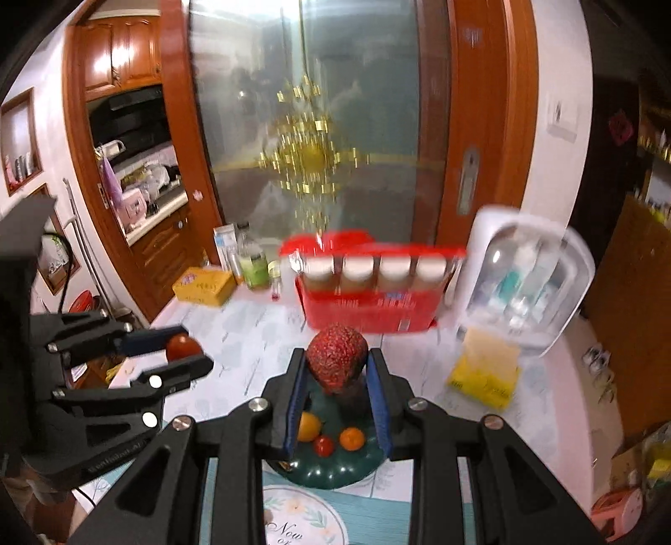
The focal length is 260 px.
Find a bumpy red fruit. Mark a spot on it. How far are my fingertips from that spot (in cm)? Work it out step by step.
Where the fingertips would meet: at (338, 358), depth: about 12.9 cm
Bumpy red fruit: at (336, 352), depth: about 10.0 cm
Ahead = object depth - fingertip depth = 10.0 - 12.9 = -2.9 cm
Right of the fingertips: about -0.1 cm
Down from the fingertips: about -1.1 cm
Total distance = sqrt(ahead^2 + right^2 + down^2) = sqrt((-2.9)^2 + (-0.1)^2 + (-1.1)^2) = 3.1 cm
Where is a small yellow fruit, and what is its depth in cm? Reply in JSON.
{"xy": [310, 424], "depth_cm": 36.4}
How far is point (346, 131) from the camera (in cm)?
48.1
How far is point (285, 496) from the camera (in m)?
0.306
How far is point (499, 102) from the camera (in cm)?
32.7
